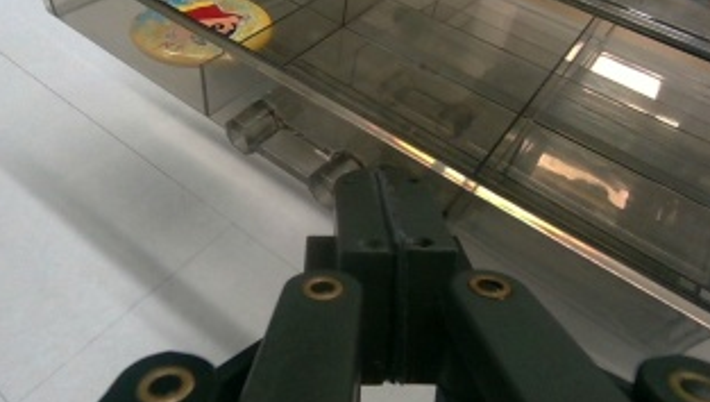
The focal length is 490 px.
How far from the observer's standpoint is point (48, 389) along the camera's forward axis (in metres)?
0.148

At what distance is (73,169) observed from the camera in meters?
0.203

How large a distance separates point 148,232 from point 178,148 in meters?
0.048

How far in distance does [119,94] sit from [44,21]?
84 mm

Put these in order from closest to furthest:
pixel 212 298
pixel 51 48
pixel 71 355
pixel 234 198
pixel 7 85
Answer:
pixel 71 355
pixel 212 298
pixel 234 198
pixel 7 85
pixel 51 48

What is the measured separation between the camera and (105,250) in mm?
181

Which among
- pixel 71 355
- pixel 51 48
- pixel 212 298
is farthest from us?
pixel 51 48

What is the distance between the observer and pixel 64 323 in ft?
0.529

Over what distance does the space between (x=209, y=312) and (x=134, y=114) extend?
113 mm

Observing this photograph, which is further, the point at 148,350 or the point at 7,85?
the point at 7,85

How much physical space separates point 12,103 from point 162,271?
0.124 m

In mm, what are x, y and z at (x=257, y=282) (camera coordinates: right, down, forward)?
(-36, 30, 183)

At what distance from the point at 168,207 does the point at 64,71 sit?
0.364 ft

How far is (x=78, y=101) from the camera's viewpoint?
0.230m

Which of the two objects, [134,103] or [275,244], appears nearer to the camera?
[275,244]

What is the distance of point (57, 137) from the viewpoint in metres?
0.213

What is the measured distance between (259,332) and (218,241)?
0.136 ft

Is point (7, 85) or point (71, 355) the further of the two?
point (7, 85)

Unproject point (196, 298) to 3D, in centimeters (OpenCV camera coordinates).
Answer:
(-5.7, 3.5, 17.5)

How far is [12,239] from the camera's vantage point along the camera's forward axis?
17.8cm

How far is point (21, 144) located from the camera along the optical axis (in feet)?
0.680

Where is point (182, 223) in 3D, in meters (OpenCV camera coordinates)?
(-0.069, 0.009, 0.194)

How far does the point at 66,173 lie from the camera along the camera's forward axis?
0.659 feet
